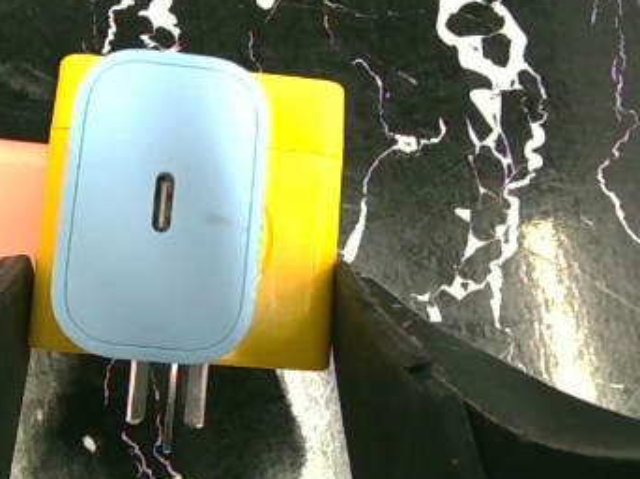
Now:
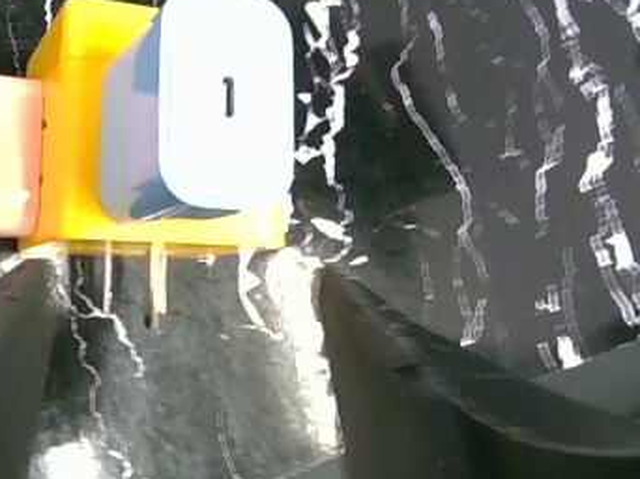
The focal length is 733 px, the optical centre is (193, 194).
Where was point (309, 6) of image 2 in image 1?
[476, 94]
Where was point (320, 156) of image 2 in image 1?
[484, 290]
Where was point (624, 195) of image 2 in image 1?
out of view
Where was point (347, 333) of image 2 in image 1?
on the gripper
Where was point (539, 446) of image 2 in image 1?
on the gripper
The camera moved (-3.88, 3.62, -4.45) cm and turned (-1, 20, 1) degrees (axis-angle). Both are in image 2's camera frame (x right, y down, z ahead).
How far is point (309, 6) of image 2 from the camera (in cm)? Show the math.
Same point in image 1: (476, 94)
Lens distortion: small
Corrected for the turn = (476, 94) rotated by (1, -20, -1) degrees = (206, 85)
Parallax in x = 206 - 309 = -103 px
Pixels from centre = 206 - 193 = 13 px
Depth = (focal length · move right - pixels from centre · move ahead) / parallax = (733 · (-3.88) - 13 · (-4.45)) / (-103) = (-2844.04 - (-57.85)) / (-103) = -2786.19 / (-103) = 27.1 cm
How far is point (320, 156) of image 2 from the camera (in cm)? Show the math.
Same point in image 1: (484, 290)
Lens distortion: small
Corrected for the turn = (484, 290) rotated by (1, -20, -1) degrees = (215, 268)
Parallax in y = 268 - 156 = 112 px
Pixels from centre = 268 - 194 = 74 px
Depth = (focal length · move down - pixels from centre · move ahead) / parallax = (733 · 3.62 - 74 · (-4.45)) / 112 = (2653.46 - (-329.3)) / 112 = 2982.76 / 112 = 26.6 cm
